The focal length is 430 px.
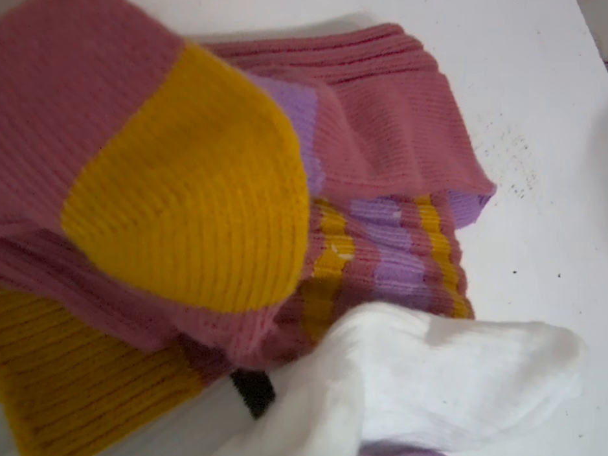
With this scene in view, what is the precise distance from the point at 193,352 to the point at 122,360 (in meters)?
0.02

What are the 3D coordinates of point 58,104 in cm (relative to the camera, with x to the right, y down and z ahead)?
(-4.4, -2.0, 8.2)

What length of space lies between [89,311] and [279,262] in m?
0.05

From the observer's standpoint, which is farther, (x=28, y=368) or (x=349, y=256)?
(x=349, y=256)

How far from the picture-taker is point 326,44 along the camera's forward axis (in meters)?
0.16

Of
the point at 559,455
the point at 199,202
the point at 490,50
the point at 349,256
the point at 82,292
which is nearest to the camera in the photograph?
the point at 199,202

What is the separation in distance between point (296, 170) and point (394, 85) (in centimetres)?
10.7

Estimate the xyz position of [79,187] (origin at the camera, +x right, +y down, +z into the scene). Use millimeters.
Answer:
(-40, -6, 79)

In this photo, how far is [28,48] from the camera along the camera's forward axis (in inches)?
3.42

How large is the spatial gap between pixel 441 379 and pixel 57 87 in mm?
109

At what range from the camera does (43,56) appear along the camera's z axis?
0.282 ft

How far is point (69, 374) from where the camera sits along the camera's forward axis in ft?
0.34

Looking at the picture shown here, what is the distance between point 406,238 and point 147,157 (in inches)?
3.62

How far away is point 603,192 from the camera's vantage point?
0.29 meters

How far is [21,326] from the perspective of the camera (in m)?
0.10

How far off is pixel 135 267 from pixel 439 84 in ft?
0.47

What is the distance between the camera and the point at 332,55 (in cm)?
15.9

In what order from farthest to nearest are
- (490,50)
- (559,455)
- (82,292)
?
(490,50) > (559,455) > (82,292)

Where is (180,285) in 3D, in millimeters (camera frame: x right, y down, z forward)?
(-22, 10, 78)

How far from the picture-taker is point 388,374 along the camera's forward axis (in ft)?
0.37

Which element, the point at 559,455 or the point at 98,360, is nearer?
the point at 98,360

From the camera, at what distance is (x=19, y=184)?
80mm

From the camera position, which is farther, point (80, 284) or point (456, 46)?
point (456, 46)
